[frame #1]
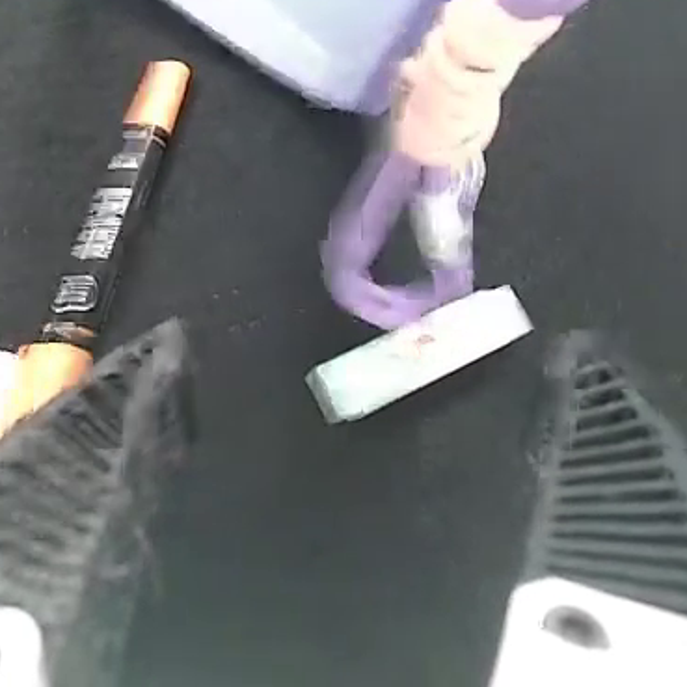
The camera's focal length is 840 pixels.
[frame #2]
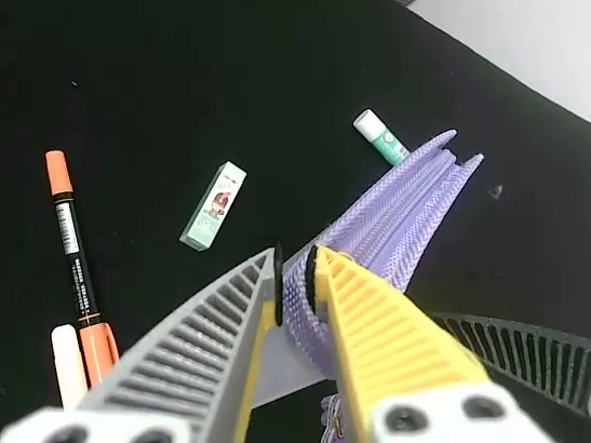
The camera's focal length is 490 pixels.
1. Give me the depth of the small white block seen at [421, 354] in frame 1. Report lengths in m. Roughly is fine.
Approx. 0.24 m
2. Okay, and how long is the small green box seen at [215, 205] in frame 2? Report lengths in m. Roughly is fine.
Approx. 0.07 m
